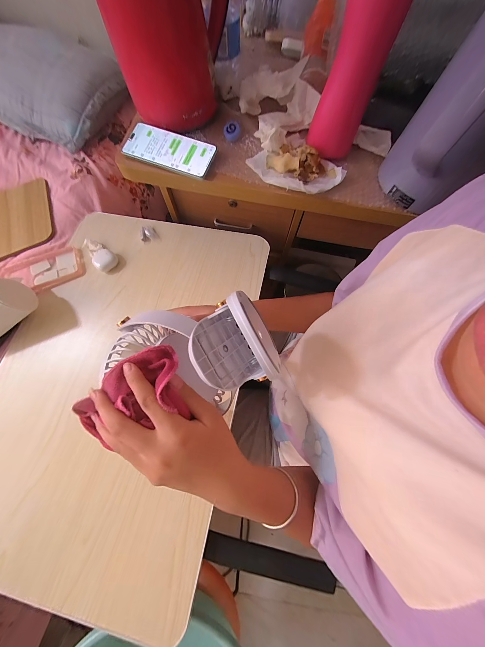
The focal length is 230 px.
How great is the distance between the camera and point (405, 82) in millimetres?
378

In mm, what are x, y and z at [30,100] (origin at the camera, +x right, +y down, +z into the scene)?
(-543, -576, 587)

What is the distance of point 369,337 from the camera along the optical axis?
26.7cm

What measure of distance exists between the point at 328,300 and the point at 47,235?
659 millimetres

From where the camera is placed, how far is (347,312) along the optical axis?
303 millimetres

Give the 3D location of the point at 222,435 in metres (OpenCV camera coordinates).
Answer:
(-0.018, 0.115, 0.238)

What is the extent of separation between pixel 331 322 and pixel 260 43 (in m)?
0.70

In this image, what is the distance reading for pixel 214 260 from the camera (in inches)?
20.70

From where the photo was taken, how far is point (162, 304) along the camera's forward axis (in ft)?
1.75

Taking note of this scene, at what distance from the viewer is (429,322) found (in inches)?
8.13

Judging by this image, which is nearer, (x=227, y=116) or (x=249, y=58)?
(x=227, y=116)

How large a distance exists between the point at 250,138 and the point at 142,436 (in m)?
0.50

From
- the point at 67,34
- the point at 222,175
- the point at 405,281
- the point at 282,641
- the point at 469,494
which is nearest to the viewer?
the point at 469,494

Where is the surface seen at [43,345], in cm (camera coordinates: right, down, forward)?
(-39.2, 4.3, 46.8)

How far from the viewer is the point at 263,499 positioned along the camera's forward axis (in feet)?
0.85

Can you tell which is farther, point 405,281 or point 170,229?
point 170,229

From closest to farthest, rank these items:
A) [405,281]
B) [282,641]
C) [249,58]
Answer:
1. [405,281]
2. [249,58]
3. [282,641]

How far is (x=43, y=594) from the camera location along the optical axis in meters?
0.35

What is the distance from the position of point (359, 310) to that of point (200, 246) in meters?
0.38

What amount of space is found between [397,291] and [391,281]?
1.4 cm

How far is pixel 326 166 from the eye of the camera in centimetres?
39.3

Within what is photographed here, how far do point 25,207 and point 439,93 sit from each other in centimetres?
86.4

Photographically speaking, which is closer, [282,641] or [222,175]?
[222,175]
